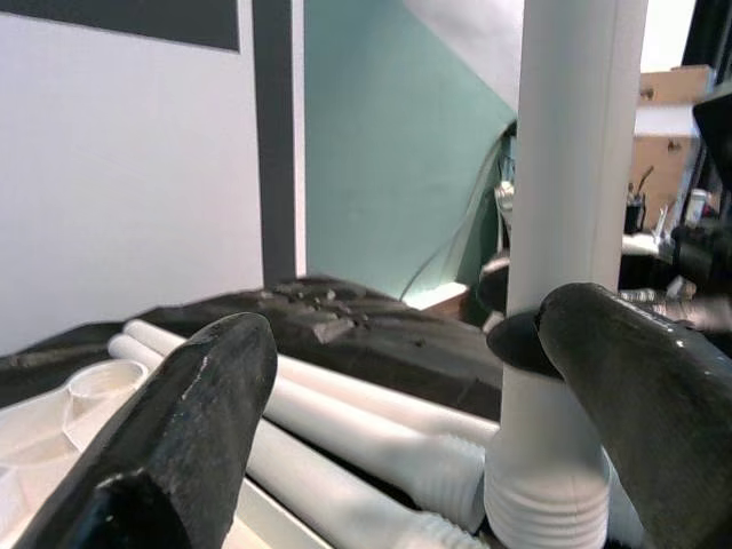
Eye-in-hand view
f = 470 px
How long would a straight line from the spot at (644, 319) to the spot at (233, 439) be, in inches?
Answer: roughly 2.7 inches
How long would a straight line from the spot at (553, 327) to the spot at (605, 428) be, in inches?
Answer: roughly 1.0 inches
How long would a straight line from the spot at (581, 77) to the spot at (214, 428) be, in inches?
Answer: roughly 4.4 inches
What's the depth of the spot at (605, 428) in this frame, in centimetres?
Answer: Its depth is about 8.2 centimetres.
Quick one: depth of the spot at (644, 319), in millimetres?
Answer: It's about 77 millimetres away.
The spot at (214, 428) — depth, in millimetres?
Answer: That's 68 millimetres.
